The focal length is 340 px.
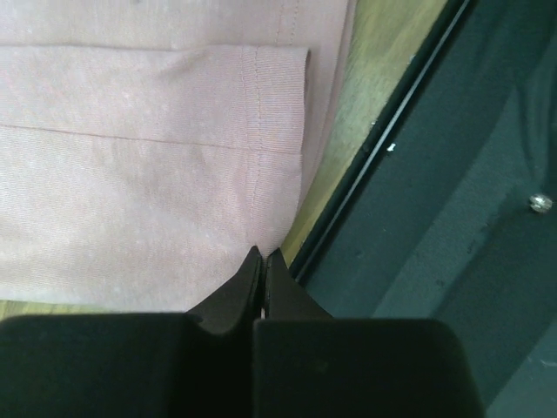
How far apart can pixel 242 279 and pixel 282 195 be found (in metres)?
0.06

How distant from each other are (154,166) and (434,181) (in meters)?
0.13

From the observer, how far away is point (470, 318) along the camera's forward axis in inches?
6.82

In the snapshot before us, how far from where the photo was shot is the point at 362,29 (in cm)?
14.5

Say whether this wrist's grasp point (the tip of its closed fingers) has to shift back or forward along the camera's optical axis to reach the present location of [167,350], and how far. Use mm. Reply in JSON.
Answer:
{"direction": "back", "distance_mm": 116}

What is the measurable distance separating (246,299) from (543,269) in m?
0.16

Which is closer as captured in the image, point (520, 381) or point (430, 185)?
point (430, 185)

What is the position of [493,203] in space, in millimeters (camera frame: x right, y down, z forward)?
(102, -5, 162)

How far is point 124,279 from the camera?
6.48 inches

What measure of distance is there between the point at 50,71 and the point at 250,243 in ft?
0.37

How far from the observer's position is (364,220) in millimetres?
162

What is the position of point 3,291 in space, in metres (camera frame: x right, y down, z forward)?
(-0.136, 0.038, 0.165)

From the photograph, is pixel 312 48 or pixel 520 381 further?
pixel 520 381

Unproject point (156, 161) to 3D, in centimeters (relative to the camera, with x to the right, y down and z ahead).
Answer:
(-5.7, -2.4, 15.5)

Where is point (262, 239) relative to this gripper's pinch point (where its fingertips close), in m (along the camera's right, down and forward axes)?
(-0.002, -0.007, 0.005)

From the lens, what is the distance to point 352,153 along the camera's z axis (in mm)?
156

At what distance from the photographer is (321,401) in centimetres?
2.9

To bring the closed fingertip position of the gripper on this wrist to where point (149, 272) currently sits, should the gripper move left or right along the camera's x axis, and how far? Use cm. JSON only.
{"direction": "left", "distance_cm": 5.7}

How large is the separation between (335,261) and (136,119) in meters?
0.11

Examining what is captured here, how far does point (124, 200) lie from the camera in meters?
0.16

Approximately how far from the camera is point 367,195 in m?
0.16

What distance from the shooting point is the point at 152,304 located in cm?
16.7

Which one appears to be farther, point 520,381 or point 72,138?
point 520,381

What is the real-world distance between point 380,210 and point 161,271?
10.9 centimetres

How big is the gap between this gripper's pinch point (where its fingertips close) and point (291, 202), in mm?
26
